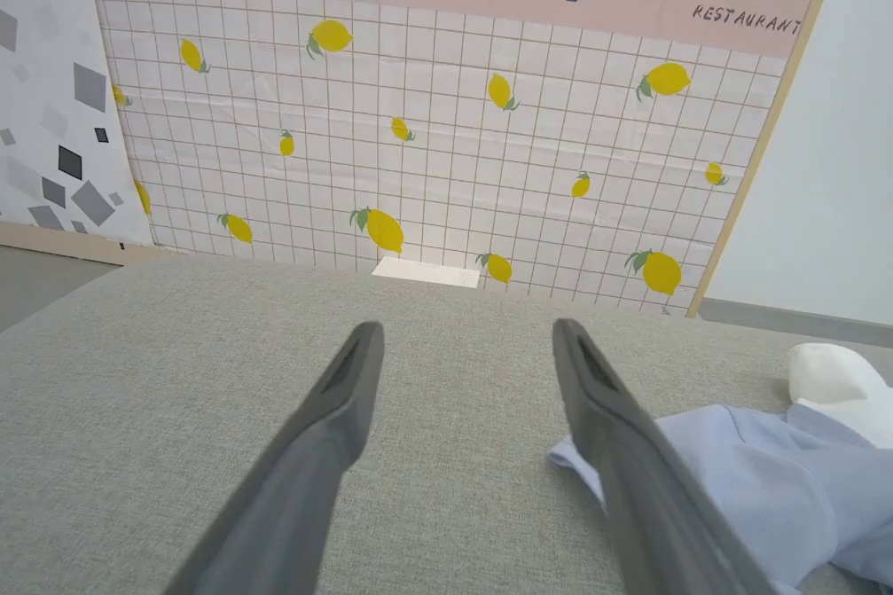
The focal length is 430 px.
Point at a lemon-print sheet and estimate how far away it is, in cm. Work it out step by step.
Position in the image: (357, 131)
Edge pixels: (115, 101), (740, 182)
Apparent size = √((740 - 115)² + (182 - 101)²) = 630 px
Actual size ≈ 120.1 cm
Distance = focal length × actual size / apparent size = 430 × 120.1 / 630 = 82.0 cm
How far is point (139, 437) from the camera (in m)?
0.226
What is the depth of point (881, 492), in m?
0.179
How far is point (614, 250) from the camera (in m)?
0.855
